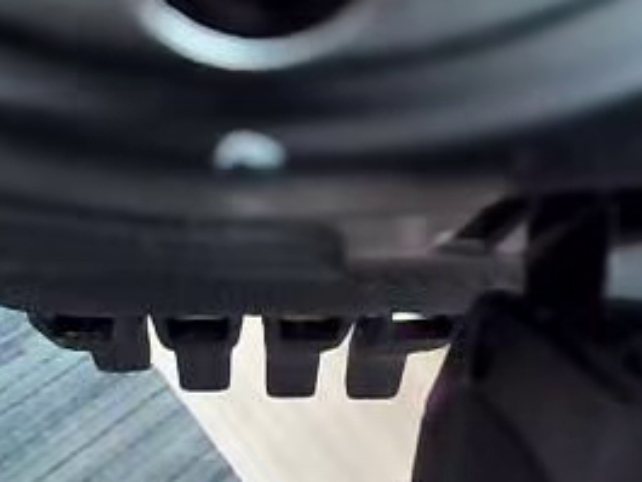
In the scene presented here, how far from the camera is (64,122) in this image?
0.161 feet

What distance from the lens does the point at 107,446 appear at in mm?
581

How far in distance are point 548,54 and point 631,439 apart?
2.4 centimetres

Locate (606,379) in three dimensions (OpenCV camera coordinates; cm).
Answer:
(1.8, 0.9, 4.6)

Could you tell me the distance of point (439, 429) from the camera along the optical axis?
6.2 centimetres

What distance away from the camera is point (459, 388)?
0.201 feet

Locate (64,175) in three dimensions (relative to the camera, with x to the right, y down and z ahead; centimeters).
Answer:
(-1.8, -0.4, 5.1)

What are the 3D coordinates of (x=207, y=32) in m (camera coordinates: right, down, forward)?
(-0.007, -0.012, 0.049)

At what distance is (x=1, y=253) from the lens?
6.3cm

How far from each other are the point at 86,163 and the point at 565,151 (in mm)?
32

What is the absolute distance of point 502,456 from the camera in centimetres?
5.2

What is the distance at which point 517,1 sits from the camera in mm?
47

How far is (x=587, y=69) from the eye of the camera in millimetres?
49

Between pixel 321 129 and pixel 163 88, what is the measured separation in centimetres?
1.0

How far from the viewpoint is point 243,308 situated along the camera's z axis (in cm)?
9.0
